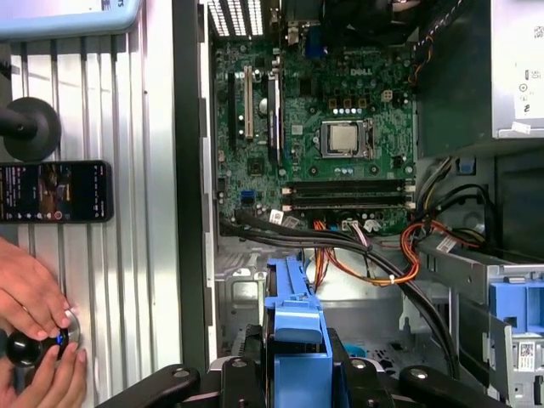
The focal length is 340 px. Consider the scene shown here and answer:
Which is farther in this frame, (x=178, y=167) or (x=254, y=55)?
(x=254, y=55)

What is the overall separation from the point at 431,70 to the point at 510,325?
0.280m

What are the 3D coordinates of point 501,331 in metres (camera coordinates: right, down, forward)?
(0.174, 0.093, 0.252)

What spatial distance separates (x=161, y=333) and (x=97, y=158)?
0.807 ft

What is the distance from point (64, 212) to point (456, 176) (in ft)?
1.651

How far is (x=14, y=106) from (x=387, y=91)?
0.475m

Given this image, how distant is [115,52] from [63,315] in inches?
13.65

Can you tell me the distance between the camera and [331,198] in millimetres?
409

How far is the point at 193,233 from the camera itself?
0.264 meters

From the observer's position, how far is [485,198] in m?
0.418

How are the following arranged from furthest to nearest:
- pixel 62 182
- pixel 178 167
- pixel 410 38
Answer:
pixel 62 182, pixel 410 38, pixel 178 167

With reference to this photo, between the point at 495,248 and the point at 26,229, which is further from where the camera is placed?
the point at 26,229

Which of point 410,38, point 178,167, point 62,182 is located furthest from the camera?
point 62,182

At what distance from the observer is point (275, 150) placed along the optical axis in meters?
0.348

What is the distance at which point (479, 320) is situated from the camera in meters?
0.288

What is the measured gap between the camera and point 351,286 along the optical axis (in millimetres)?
437

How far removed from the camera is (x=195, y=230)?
264 mm

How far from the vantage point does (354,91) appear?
41.4 centimetres

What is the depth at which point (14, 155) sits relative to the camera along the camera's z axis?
1.422 feet

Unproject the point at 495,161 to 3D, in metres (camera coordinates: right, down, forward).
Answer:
(0.283, -0.060, 0.421)

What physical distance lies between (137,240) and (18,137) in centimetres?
19.2

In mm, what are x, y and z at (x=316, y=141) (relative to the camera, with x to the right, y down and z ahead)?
(54, -82, 412)
